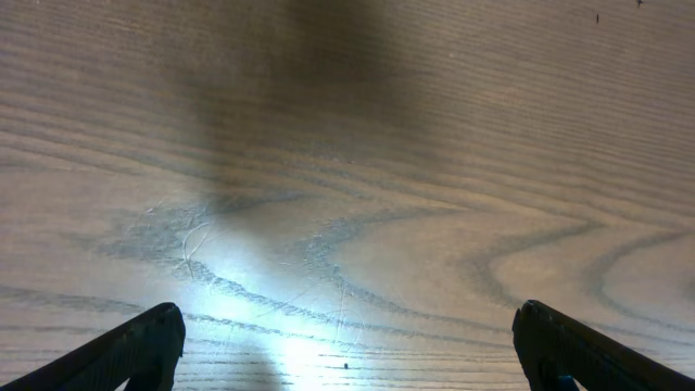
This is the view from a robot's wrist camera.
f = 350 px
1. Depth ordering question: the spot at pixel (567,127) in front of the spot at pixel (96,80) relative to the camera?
No
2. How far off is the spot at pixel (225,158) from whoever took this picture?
Approximately 20.3 centimetres
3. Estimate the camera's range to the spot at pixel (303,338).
Approximately 21.8 centimetres
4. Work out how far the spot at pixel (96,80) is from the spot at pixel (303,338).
Approximately 18.7 centimetres
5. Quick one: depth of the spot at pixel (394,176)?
Approximately 22.4 centimetres
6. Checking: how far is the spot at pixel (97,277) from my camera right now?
Approximately 19.2 centimetres
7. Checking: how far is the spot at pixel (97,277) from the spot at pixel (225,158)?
Approximately 9.6 centimetres
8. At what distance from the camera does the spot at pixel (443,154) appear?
Approximately 22.9 centimetres
